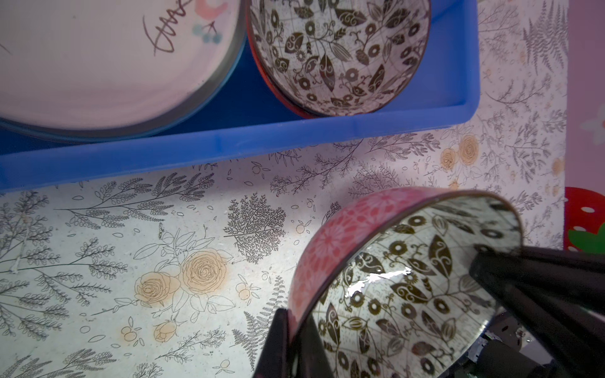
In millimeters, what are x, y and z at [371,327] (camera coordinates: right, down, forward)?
(51, 80, 140)

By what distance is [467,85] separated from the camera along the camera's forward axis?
0.15 meters

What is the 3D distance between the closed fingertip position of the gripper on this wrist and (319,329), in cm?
4.2

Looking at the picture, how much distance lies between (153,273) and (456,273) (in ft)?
0.73

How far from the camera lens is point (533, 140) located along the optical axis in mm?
337

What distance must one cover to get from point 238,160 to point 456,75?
181mm

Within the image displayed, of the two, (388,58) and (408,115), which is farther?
(388,58)

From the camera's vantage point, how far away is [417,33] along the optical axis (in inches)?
5.58

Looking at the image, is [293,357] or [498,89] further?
[498,89]

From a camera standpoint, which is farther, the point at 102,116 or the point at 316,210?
the point at 316,210

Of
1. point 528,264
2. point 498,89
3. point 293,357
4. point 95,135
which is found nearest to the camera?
point 293,357

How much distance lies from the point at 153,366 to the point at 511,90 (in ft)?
1.78

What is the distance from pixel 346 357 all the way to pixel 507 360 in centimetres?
33.0

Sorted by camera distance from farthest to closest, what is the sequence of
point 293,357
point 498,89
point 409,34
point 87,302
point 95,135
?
point 498,89 → point 87,302 → point 409,34 → point 95,135 → point 293,357

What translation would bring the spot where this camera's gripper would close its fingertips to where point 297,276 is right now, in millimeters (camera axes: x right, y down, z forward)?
(2, -20, -4)

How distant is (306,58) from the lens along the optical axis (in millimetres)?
176

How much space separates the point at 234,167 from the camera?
196 millimetres

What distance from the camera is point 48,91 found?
122mm

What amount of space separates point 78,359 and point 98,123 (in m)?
0.18

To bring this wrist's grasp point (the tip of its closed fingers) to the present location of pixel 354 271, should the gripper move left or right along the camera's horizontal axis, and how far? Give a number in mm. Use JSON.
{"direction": "right", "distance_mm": 41}

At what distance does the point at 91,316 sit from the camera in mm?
171

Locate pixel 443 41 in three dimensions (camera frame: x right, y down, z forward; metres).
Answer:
(0.110, -0.108, 0.156)

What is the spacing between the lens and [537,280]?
9.0 cm

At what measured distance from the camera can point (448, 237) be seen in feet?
0.38

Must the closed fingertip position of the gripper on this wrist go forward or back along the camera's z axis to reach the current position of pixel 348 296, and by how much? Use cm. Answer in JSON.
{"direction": "forward", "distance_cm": 4.7}

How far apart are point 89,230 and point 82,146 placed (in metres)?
0.12

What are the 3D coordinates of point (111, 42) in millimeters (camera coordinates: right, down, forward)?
(-113, -91, 132)
